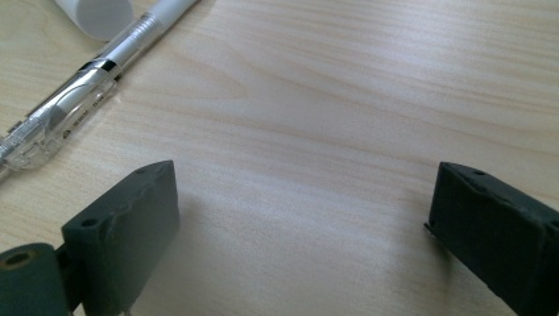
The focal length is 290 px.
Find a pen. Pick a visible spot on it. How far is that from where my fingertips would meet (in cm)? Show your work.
Where the fingertips would meet: pixel (301, 174), depth ≈ 11.2 cm
Pen: pixel (33, 141), depth ≈ 10.5 cm
Ahead = object depth - fingertip depth = 10.5 - 11.2 = -0.7 cm
Right of the fingertips ≈ -9.9 cm
Down from the fingertips ≈ -1.2 cm
Distance = sqrt(ahead^2 + right^2 + down^2) = sqrt((-0.7)^2 + (-9.9)^2 + (-1.2)^2) = 10.0 cm
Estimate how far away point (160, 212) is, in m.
0.075
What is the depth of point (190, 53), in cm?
13.7
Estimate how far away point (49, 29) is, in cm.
14.5
